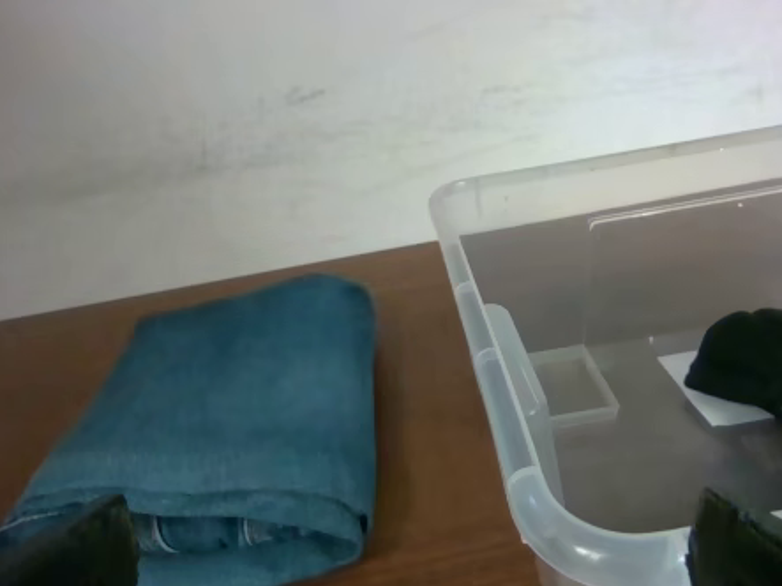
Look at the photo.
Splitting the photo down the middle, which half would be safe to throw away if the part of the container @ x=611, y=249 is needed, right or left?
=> left
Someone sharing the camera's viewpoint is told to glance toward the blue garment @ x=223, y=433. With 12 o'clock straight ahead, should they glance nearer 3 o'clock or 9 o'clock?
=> 9 o'clock
